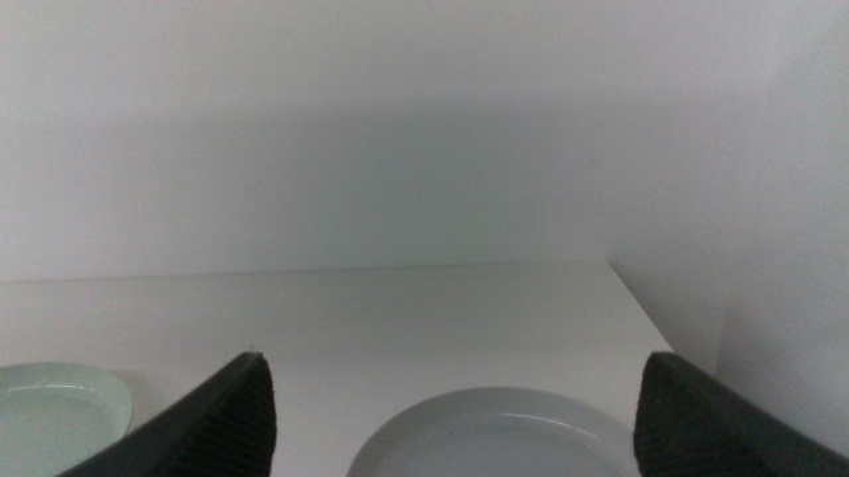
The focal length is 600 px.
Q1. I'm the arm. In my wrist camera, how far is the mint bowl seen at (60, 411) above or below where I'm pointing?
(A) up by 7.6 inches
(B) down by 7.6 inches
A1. (B) down by 7.6 inches

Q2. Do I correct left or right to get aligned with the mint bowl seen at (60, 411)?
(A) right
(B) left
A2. (B) left

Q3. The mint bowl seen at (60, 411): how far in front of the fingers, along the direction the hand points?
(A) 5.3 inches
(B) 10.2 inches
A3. (B) 10.2 inches

